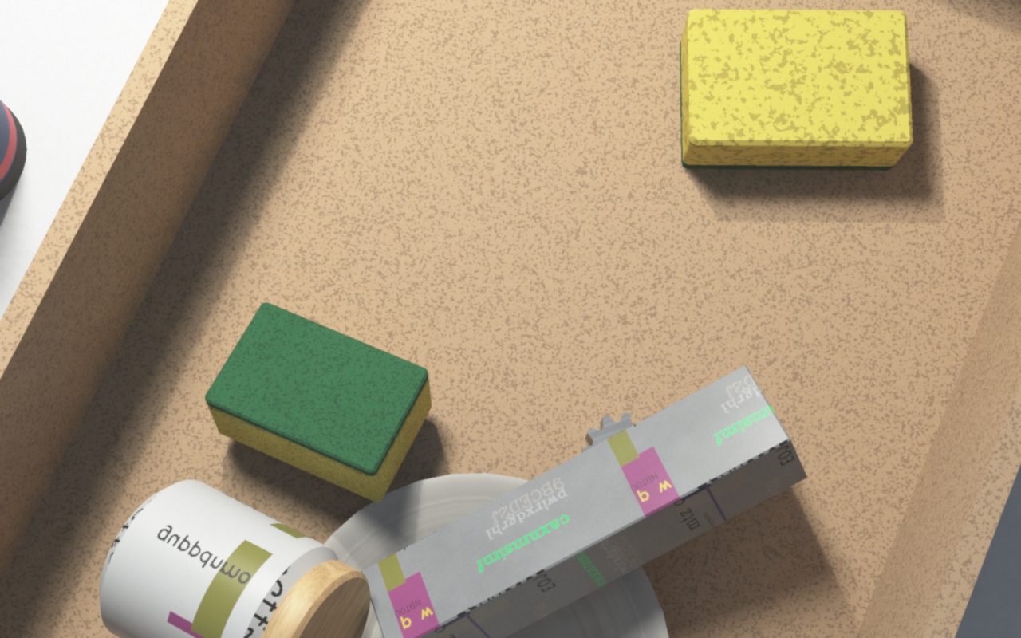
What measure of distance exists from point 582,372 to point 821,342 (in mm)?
117

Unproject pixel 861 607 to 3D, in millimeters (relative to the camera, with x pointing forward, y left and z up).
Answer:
(701, -165, -135)

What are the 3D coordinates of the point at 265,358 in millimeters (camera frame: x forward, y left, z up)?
(682, 112, -18)

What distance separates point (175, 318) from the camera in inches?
28.78

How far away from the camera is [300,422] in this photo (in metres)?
0.67

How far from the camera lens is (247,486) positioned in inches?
28.13

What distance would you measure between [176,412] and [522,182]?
0.666 feet

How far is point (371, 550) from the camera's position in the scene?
69.4cm

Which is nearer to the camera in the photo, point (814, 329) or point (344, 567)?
point (344, 567)

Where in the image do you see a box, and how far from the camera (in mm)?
(589,517), 642 mm

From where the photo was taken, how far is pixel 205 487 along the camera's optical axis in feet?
2.16

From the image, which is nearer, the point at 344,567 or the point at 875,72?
the point at 344,567

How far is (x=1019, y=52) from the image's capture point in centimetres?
75.7

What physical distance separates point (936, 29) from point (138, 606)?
47.6cm

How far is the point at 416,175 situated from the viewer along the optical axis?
74.5 centimetres

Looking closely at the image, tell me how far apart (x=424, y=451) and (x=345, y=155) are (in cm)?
15.4

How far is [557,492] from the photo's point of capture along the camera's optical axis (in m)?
0.65

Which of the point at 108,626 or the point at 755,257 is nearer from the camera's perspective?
the point at 108,626
